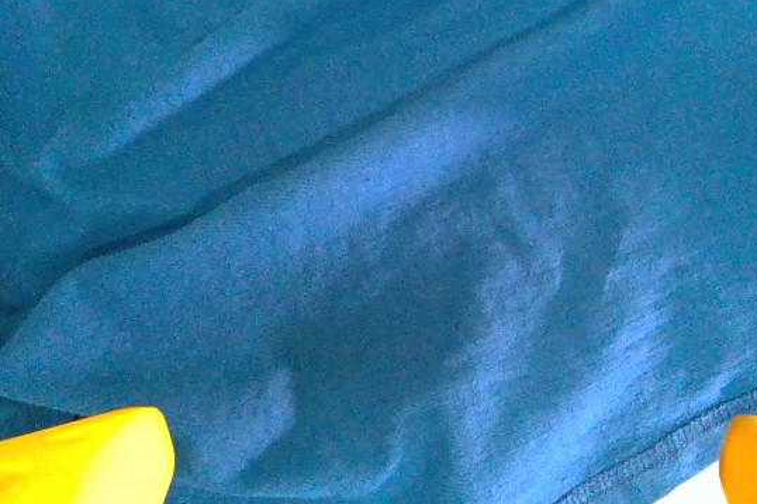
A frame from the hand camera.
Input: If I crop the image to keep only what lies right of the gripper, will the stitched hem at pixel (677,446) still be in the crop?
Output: yes
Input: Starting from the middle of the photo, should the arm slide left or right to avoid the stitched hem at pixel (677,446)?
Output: left
